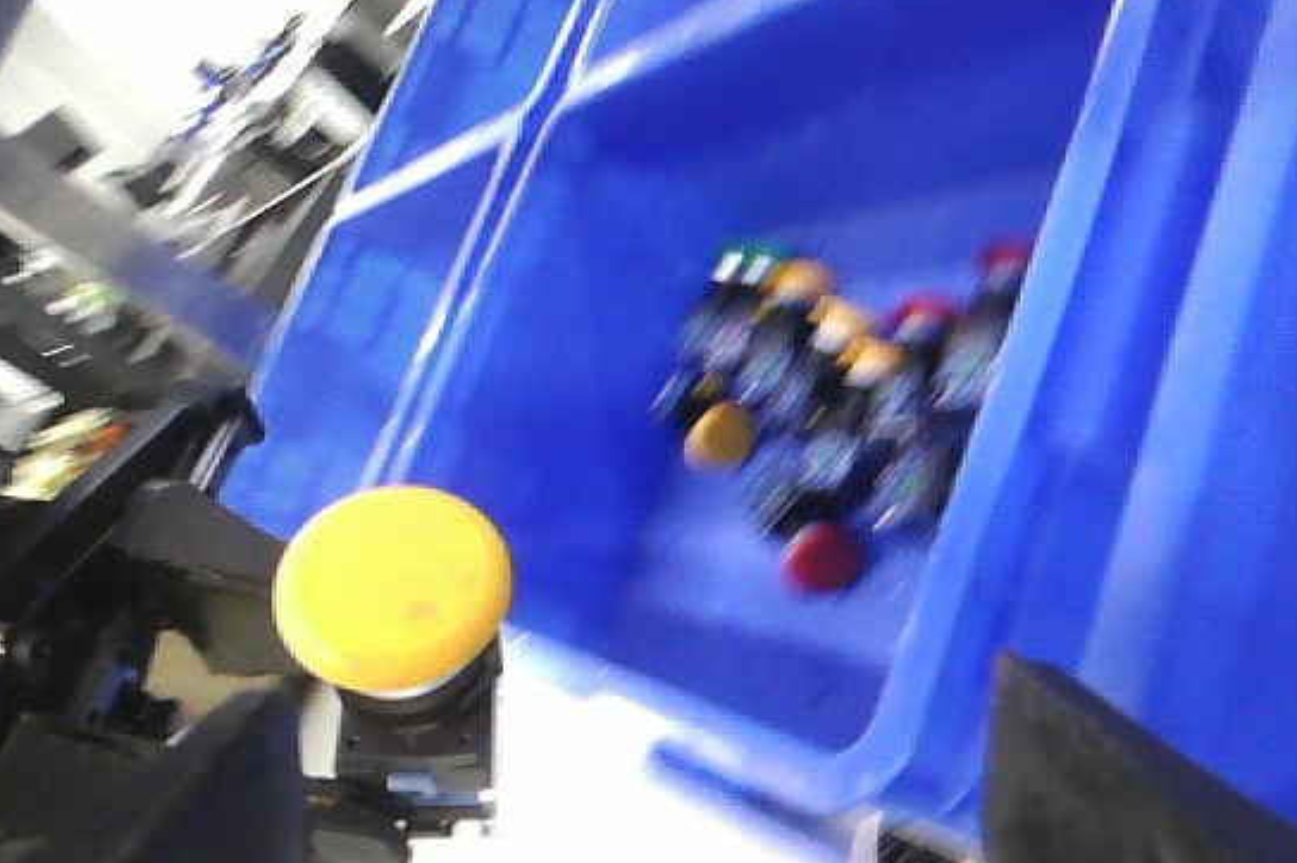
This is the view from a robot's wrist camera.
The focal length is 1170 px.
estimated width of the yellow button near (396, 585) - 0.037 m
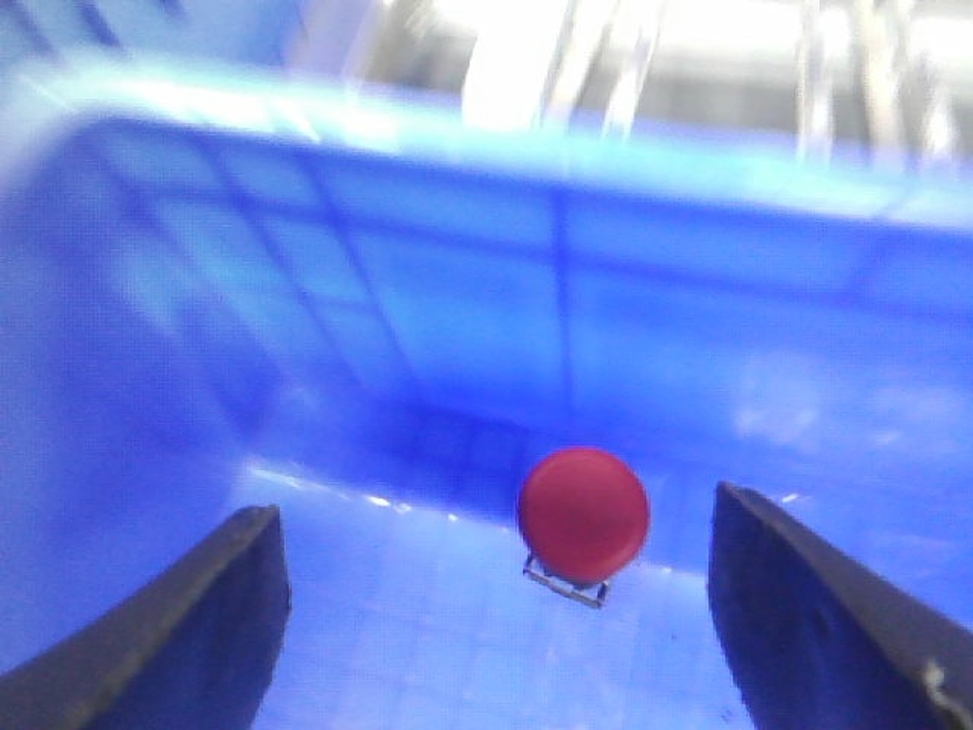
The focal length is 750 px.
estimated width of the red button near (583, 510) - 0.038 m
